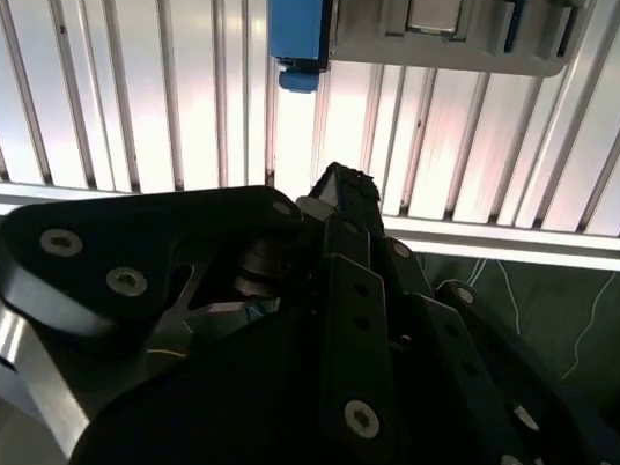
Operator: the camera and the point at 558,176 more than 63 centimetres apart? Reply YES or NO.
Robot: NO
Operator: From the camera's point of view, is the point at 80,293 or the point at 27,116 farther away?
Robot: the point at 27,116
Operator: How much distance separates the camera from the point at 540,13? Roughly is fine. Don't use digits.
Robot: thirty centimetres
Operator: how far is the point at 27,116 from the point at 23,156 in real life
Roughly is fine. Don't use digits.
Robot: four centimetres
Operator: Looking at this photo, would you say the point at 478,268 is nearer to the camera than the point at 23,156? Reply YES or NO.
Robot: NO
